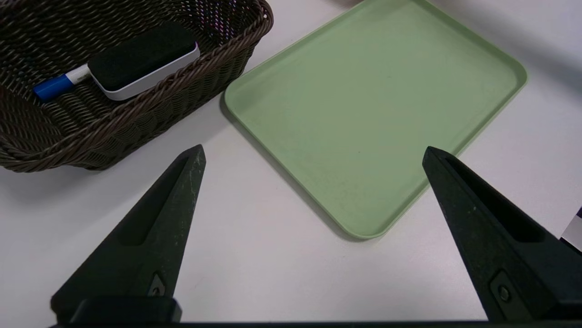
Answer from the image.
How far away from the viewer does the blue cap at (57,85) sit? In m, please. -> 0.352 metres
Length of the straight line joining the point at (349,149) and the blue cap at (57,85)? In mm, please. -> 366 millimetres
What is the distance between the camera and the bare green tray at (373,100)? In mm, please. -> 403 millimetres
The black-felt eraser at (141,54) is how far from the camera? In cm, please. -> 35.5 centimetres
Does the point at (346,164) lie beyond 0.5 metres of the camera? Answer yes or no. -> no
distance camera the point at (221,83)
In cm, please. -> 37.3 centimetres
